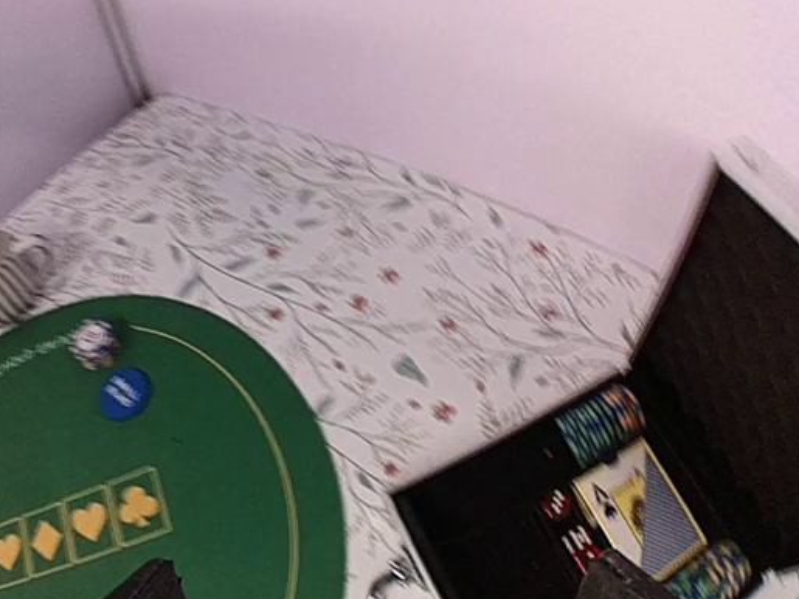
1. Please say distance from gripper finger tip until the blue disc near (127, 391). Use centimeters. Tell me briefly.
38.7 cm from the fingertips.
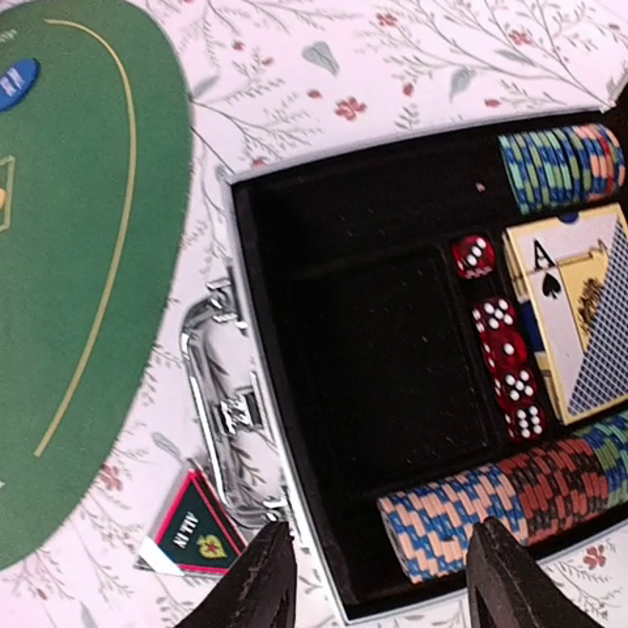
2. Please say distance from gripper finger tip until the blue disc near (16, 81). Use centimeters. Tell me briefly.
38.0 cm from the fingertips.
